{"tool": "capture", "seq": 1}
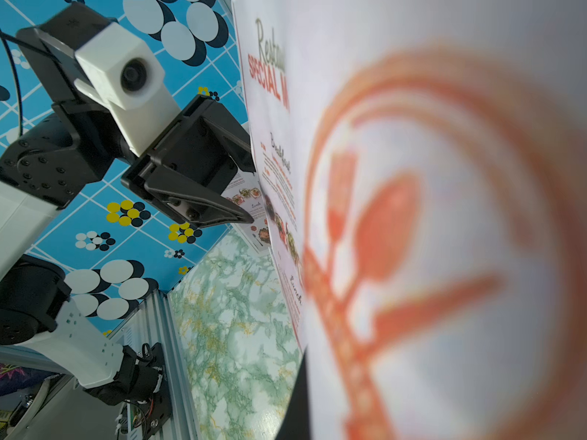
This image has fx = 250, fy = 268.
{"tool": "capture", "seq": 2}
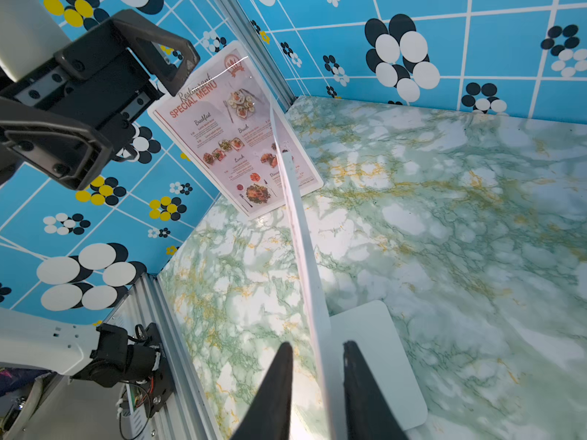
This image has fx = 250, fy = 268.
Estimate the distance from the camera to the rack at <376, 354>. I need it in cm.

34.6 cm

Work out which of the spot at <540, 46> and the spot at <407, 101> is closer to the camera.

the spot at <540, 46>

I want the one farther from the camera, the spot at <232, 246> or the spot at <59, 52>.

the spot at <232, 246>

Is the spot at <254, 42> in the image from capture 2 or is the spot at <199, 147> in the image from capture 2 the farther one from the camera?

the spot at <254, 42> in the image from capture 2

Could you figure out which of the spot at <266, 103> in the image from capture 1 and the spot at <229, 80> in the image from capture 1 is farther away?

the spot at <229, 80> in the image from capture 1

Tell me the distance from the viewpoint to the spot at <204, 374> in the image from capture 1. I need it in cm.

57.4 cm

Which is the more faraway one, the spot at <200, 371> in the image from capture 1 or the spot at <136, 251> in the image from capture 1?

the spot at <136, 251> in the image from capture 1

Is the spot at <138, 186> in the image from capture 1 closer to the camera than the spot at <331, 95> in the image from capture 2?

yes

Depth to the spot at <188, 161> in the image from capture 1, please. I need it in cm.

22.6 cm

